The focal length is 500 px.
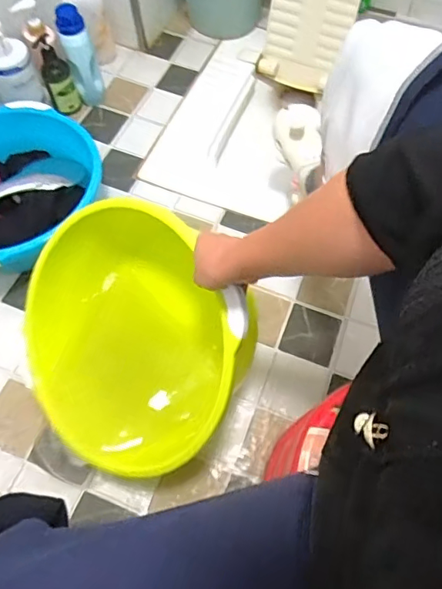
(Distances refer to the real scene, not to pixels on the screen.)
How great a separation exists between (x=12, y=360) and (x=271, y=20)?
964 mm

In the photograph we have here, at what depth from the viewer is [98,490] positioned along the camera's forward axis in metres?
0.825

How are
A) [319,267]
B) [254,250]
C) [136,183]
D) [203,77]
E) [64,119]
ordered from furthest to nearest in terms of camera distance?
1. [203,77]
2. [136,183]
3. [64,119]
4. [254,250]
5. [319,267]

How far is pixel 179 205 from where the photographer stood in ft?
3.393

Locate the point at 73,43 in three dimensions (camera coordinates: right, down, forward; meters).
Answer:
(-0.323, -0.545, 1.042)

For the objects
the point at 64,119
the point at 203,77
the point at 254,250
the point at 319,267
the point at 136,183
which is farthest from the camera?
the point at 203,77

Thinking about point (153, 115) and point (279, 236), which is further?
point (153, 115)

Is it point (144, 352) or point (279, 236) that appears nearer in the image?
point (279, 236)

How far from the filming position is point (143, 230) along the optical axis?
2.721ft

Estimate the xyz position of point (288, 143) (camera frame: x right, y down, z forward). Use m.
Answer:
(0.121, -0.274, 0.869)

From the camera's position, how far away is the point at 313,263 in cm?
42.9

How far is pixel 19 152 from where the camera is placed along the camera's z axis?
1021 mm

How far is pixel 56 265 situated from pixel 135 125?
1.567ft

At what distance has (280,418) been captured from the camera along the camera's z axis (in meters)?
0.852

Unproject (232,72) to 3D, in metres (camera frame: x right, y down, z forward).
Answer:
(0.028, -0.571, 1.217)

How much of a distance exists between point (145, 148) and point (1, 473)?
668 mm

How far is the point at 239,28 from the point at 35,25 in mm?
509

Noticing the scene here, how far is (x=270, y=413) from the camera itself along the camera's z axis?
0.854m

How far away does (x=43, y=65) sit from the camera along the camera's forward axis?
103.9cm

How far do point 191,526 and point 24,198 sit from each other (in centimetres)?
72.0

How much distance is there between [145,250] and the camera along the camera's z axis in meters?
0.845

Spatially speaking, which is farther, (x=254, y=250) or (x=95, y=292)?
(x=95, y=292)

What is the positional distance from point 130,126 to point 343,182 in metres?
0.887
